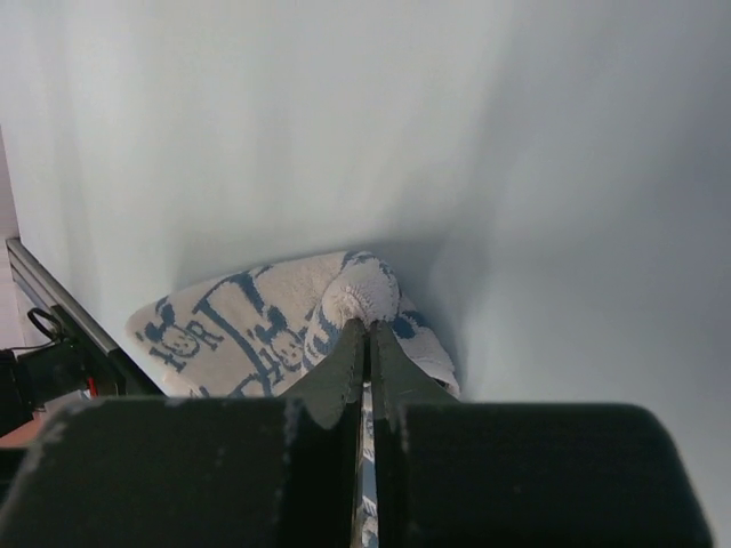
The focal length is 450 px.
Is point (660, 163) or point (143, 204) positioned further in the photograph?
point (143, 204)

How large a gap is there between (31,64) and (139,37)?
260 mm

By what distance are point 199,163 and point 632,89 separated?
26.2 centimetres

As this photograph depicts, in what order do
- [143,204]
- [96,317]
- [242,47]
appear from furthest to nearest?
[96,317]
[143,204]
[242,47]

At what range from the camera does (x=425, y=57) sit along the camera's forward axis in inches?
7.19

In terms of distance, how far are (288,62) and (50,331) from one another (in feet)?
1.840

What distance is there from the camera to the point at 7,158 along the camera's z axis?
61.2 centimetres

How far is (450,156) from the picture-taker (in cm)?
18.4

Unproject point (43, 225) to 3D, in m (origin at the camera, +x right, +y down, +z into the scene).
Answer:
(-0.418, -0.060, 0.570)

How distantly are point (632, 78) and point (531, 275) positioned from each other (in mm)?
76

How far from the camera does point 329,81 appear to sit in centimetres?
21.6

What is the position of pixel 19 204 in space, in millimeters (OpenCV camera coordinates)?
(-490, -95, 619)

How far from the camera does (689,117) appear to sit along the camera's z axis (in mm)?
130

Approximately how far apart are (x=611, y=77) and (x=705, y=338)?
0.306ft

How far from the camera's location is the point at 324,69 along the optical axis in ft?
0.710

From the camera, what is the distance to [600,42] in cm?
14.1

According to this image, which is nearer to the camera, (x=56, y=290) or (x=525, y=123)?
(x=525, y=123)

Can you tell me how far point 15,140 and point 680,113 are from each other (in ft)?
2.375

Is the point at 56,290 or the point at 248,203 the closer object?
the point at 248,203

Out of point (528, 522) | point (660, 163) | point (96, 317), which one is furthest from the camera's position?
point (96, 317)

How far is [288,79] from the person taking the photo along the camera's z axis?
234 millimetres

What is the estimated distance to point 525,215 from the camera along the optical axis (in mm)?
168

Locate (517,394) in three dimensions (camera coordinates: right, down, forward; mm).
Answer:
(69, 54, 189)
